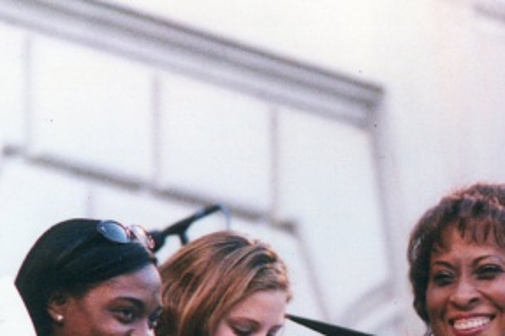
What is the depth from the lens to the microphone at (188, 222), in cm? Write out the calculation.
Edges: (153, 243), (224, 210)
Real span parallel to the image plane ~ 21.3 cm
Span in pixels = sqrt((224 - 153)**2 + (243 - 210)**2) = 78 px
Focal length ~ 3670 px
Distance = focal length * real span / span in pixels = 3670 * 21.3 / 78 = 1002.2 cm
